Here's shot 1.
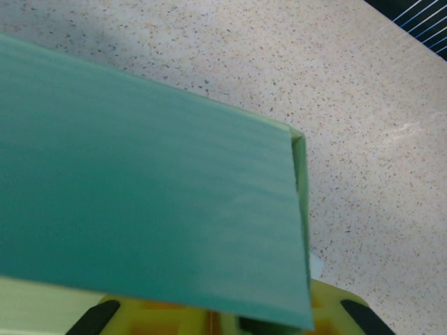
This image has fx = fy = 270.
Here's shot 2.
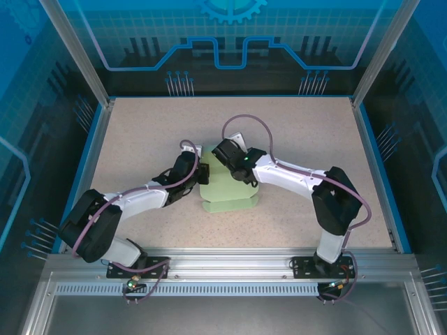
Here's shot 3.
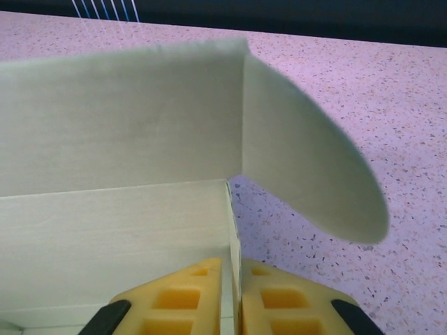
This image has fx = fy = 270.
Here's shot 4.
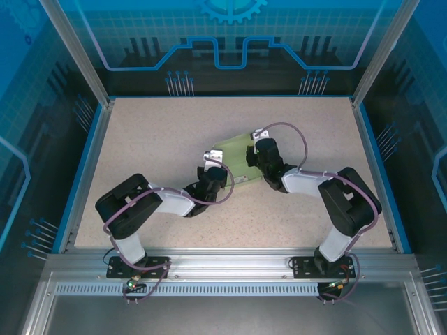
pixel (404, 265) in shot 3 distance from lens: 18.7 centimeters.
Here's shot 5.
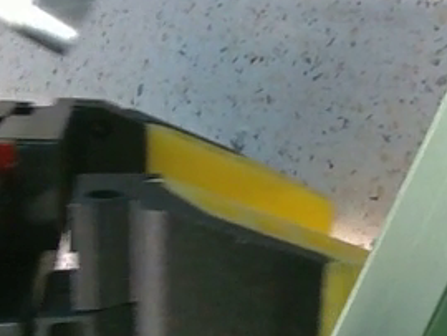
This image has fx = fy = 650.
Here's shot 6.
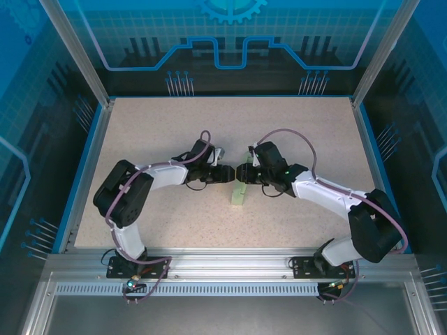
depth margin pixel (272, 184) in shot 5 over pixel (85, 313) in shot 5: 7.8 centimeters.
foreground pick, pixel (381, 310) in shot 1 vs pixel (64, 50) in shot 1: Pixel (64, 50) in shot 1.
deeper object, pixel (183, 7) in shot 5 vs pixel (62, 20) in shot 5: Pixel (183, 7) in shot 5.
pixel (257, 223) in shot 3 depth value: 21.2 centimeters.
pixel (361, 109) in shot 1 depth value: 34.0 centimeters.
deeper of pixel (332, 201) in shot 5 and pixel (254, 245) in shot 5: Pixel (332, 201) in shot 5.
